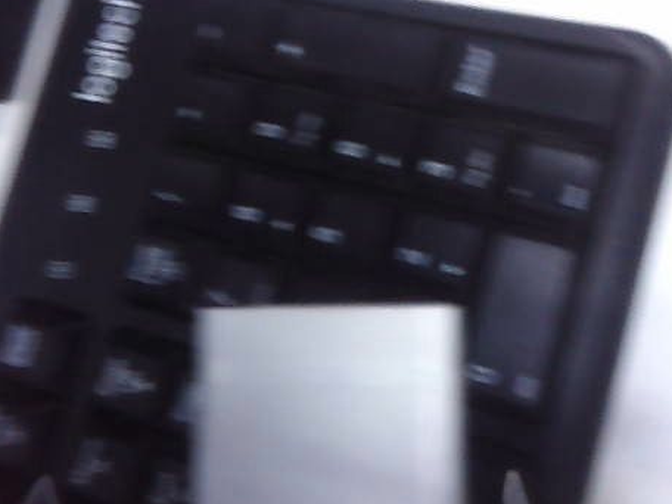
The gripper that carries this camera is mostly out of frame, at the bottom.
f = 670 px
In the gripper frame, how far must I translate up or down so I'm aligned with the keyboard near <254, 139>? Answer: Up 2.2 cm.
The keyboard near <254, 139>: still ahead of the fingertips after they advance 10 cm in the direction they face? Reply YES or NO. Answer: NO.
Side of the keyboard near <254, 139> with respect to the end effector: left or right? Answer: Left.
